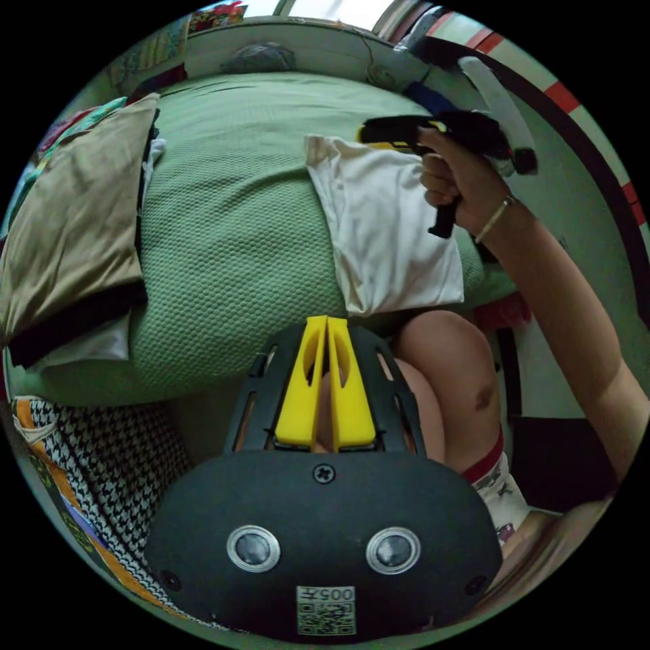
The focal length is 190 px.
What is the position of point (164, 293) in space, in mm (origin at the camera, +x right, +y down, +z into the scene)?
(-199, -43, 176)

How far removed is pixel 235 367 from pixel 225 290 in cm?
9.6

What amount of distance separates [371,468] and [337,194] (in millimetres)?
322

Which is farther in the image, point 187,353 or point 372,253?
point 372,253

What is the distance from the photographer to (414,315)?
28.5 centimetres

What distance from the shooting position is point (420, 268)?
26.7cm

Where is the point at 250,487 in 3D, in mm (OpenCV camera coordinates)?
(-23, 46, 42)

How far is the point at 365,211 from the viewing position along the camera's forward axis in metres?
0.257

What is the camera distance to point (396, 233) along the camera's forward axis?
26.2 centimetres

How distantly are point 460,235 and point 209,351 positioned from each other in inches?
18.93

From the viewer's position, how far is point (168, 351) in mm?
179

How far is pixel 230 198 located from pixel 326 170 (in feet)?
0.530

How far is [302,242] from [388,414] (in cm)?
22.5

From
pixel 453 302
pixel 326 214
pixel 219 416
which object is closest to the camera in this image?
pixel 326 214

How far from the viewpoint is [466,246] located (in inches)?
12.19

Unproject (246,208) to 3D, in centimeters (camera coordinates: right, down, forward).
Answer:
(-11.1, -16.2, 21.2)

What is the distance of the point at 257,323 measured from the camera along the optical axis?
217mm

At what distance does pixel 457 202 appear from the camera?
152 millimetres

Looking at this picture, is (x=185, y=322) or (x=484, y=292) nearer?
(x=185, y=322)

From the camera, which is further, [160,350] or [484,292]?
[484,292]

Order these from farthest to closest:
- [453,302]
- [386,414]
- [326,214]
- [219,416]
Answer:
[219,416], [453,302], [326,214], [386,414]

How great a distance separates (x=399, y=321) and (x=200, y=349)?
282mm

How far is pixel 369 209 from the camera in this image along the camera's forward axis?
0.854 ft
